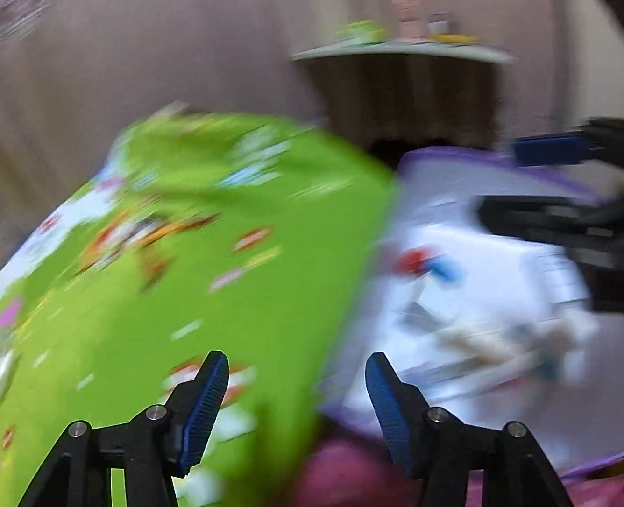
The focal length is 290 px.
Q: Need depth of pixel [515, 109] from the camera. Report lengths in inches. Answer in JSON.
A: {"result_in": 38.6}
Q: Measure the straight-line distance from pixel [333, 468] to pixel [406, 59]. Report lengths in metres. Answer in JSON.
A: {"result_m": 1.607}
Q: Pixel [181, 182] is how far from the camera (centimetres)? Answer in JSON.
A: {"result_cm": 36.7}
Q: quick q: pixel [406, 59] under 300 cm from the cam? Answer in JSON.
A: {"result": true}
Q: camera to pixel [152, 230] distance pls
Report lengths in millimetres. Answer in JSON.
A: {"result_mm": 342}
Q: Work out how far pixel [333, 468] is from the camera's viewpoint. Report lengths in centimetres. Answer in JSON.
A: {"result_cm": 13.7}
